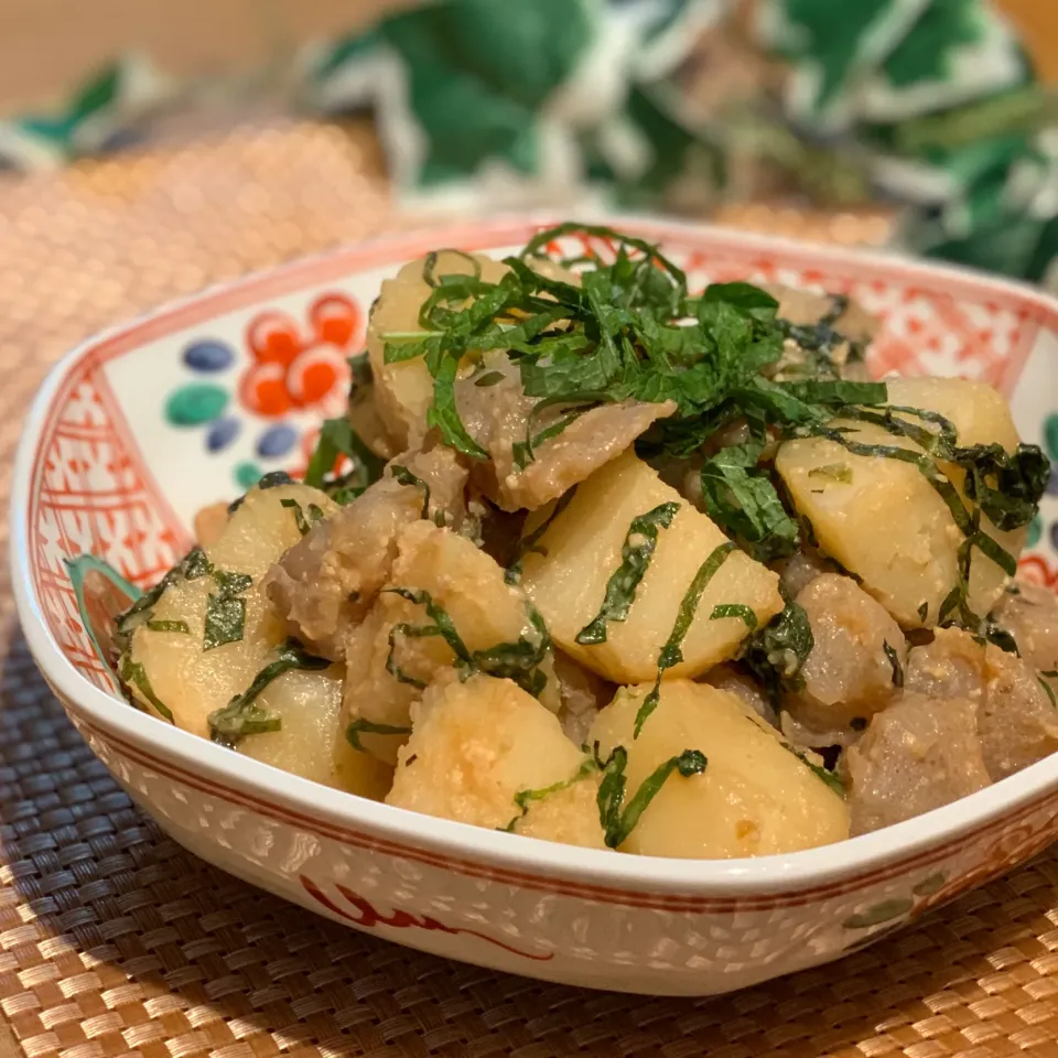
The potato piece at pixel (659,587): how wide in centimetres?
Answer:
2.9 cm
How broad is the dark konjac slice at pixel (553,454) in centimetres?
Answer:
2.2 cm
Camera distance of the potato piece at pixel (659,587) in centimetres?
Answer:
27.7 cm
